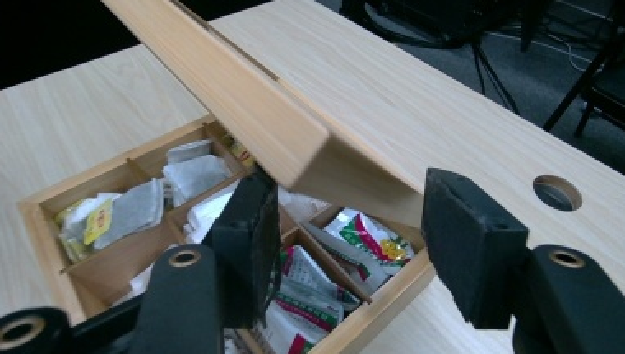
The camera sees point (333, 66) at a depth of 517 mm.
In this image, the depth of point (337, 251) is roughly 250 mm.
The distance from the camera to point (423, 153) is 409 mm.
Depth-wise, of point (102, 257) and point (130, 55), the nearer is point (102, 257).
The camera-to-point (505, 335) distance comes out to 283 mm.
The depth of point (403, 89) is 485 mm.
